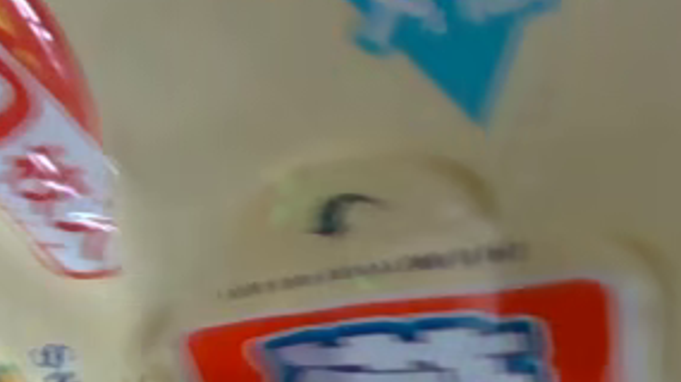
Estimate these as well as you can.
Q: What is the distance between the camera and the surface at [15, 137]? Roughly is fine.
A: around 8 centimeters
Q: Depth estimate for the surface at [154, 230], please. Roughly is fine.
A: around 8 centimeters
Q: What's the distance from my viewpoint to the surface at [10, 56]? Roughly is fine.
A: around 8 centimeters
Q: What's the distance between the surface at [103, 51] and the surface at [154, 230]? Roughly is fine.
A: around 2 centimeters
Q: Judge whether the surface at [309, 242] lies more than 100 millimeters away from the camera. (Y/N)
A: N
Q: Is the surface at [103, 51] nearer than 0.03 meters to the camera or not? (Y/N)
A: N
